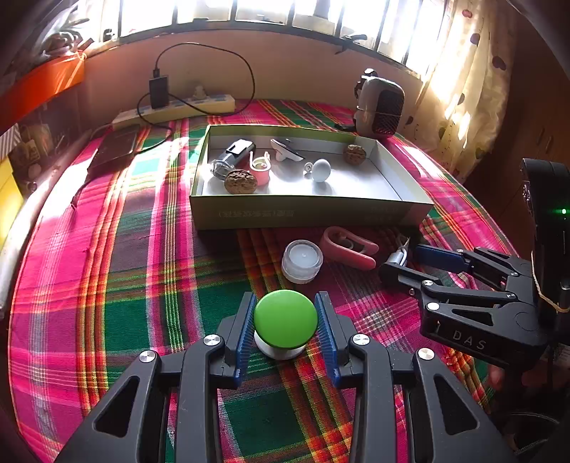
greater camera distance (pixel <340, 129>, pixel <377, 259>): pixel <340, 129>
further back: pixel <268, 164> or pixel <203, 313>: pixel <268, 164>
camera range to pixel <409, 349> (centimetres): 13.0
pixel <379, 185> depth (centimetres): 26.5
pixel <216, 291> depth from viewpoint (centimetres): 14.2
3D dist pixel <216, 291> to pixel <203, 313> (centimetres): 1.8
range pixel <379, 185> to pixel <268, 164> (centimetres): 15.1
Distance (pixel <409, 349>, pixel <340, 129>) (centimetres): 41.1
